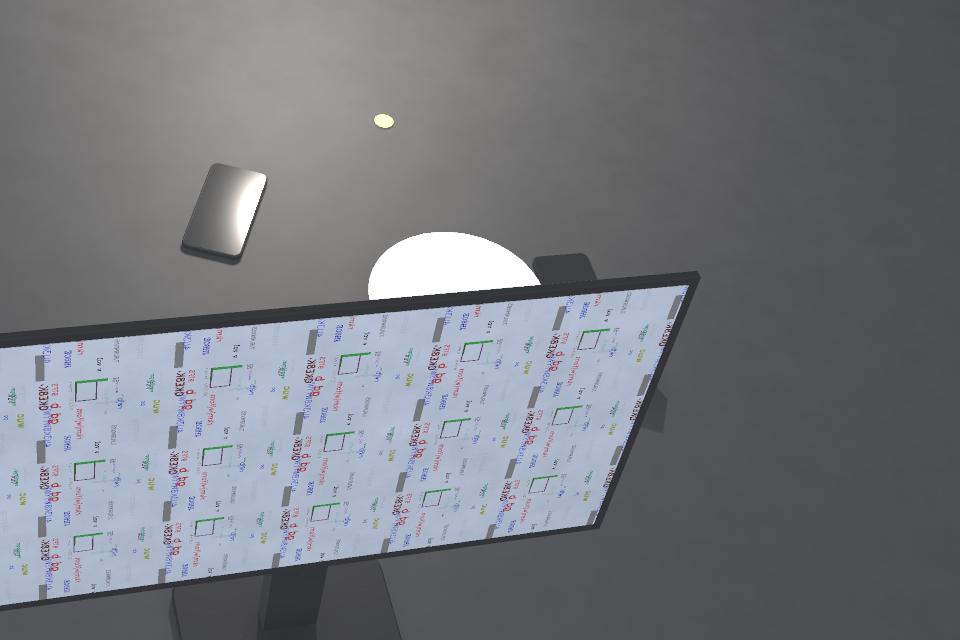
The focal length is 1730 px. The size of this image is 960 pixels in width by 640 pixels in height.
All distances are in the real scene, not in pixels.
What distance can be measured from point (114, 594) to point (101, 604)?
15.1 cm

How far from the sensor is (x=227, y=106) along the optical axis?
2248 mm

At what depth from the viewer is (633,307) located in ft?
4.830

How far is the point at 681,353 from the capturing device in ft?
6.898

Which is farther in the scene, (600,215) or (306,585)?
(600,215)

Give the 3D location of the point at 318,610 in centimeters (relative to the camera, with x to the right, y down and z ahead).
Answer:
(-16.2, 29.2, 173.2)

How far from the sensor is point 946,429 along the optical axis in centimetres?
209.8

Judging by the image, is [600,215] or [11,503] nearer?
[11,503]

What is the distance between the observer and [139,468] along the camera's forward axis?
1.454 metres

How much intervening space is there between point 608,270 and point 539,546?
17.36 inches

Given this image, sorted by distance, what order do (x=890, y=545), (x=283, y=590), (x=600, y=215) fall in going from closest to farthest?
1. (x=283, y=590)
2. (x=890, y=545)
3. (x=600, y=215)

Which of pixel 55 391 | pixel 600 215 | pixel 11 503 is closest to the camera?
pixel 55 391

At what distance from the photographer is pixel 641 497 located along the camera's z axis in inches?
76.56

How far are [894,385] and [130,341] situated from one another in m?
1.122

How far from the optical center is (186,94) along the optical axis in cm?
224.9

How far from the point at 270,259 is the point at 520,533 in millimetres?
556

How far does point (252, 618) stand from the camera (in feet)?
5.711

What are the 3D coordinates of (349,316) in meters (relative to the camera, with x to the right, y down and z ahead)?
(-0.104, -0.003, 1.377)

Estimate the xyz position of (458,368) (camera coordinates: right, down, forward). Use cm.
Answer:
(-1.8, 4.1, 147.0)

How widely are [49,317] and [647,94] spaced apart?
0.912 metres

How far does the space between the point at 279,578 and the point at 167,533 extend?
16.5 cm

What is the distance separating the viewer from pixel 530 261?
2160mm

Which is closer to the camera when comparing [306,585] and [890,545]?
[306,585]
